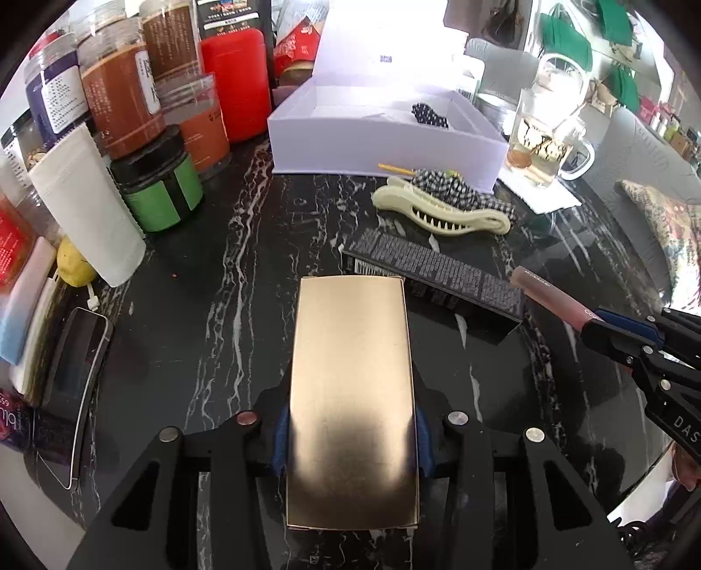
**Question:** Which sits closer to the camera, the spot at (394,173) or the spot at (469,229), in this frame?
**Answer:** the spot at (469,229)

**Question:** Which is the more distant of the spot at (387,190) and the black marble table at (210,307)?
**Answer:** the spot at (387,190)

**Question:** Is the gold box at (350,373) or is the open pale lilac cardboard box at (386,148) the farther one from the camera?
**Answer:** the open pale lilac cardboard box

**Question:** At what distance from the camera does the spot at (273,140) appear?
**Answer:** 8.1 inches

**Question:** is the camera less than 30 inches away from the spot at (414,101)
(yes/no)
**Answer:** yes

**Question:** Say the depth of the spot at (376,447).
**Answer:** 3.1 inches

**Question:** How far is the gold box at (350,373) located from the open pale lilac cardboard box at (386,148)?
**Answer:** 7.8 inches

